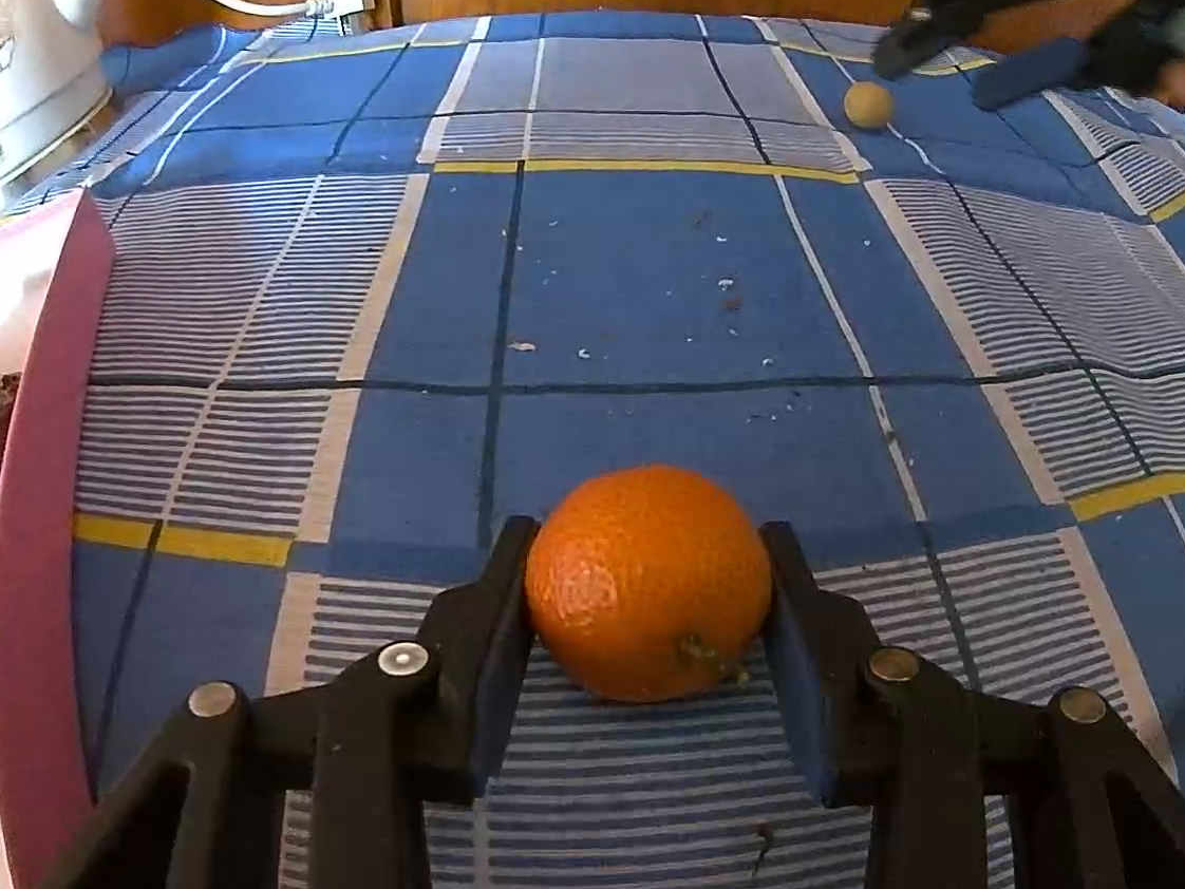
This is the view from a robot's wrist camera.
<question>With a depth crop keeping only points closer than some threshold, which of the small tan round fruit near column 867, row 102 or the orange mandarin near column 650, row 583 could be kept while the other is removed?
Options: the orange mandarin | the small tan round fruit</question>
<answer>the orange mandarin</answer>
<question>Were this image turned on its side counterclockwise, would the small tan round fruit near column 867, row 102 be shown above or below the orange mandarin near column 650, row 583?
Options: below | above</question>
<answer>above</answer>
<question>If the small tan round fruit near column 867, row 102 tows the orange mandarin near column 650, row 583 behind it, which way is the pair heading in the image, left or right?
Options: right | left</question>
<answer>right</answer>
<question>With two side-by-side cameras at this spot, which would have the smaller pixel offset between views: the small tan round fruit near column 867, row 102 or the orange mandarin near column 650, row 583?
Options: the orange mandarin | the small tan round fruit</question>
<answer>the small tan round fruit</answer>
